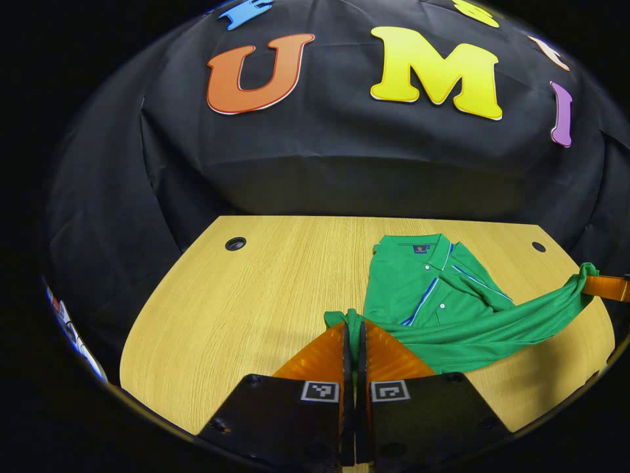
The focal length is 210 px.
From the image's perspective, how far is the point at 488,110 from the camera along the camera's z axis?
0.283 metres

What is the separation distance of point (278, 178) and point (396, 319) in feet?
1.496

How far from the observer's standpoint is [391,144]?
0.414 metres

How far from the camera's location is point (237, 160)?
51.5 cm

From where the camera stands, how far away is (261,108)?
428 millimetres

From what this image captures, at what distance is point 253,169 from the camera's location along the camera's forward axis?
0.523 meters

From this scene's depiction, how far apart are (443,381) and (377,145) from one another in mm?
488

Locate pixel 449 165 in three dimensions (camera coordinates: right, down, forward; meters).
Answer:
(0.317, -0.203, 0.404)

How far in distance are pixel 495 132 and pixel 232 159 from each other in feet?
2.296

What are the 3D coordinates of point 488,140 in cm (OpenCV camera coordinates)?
(41.1, -28.0, 33.2)

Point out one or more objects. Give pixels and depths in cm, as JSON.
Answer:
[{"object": "light wooden table", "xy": [232, 309], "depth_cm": 31.0}, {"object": "green short-sleeved polo shirt", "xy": [436, 295], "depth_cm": 27.3}]

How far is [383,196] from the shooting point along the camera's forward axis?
1.636 ft

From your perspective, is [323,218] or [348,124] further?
[323,218]

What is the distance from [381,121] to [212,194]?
535 mm

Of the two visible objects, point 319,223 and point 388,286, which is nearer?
point 388,286

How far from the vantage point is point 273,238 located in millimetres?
479

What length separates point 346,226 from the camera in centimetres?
49.8

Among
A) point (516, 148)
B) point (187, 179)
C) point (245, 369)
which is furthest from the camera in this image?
point (187, 179)
